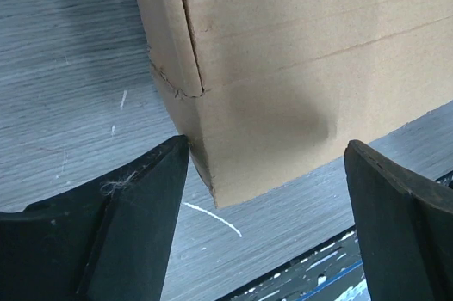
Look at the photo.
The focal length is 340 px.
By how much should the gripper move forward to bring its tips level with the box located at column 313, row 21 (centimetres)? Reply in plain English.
The along-axis distance from the fingertips to the box works out to 2.1 cm.
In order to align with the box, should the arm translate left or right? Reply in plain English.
In this image, the box sits on the gripper's right.
